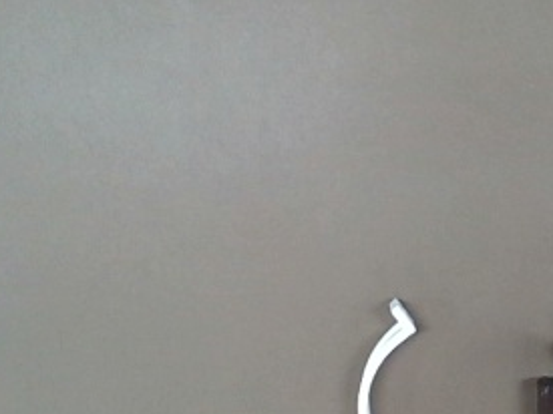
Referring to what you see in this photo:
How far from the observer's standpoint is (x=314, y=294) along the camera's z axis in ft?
2.11

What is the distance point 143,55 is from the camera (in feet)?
2.15

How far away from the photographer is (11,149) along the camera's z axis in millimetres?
682

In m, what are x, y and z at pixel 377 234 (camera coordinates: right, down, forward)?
(0.082, 0.022, 0.629)

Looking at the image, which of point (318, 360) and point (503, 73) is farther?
point (318, 360)

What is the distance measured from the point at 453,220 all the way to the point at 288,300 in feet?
0.49

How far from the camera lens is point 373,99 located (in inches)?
24.47

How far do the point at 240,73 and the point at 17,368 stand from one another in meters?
0.31

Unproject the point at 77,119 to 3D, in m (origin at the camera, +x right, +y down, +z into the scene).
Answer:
(-0.159, -0.071, 0.669)

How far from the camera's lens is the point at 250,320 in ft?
2.15

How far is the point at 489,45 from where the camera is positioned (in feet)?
1.97

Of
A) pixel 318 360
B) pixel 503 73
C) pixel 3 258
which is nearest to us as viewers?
pixel 503 73

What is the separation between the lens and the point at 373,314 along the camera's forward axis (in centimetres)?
63.4

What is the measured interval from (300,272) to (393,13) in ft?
0.72

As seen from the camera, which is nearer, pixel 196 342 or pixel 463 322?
pixel 463 322

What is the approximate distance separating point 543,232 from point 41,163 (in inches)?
16.33

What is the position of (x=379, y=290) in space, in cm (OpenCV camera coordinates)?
(8.5, 6.8, 63.2)

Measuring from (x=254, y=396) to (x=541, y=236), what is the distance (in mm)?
273

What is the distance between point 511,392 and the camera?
0.62 metres

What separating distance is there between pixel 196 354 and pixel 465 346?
22.4cm

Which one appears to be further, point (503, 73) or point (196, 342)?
point (196, 342)

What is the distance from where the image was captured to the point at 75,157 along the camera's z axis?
2.204ft

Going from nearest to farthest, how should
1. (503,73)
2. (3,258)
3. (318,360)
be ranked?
(503,73) < (318,360) < (3,258)
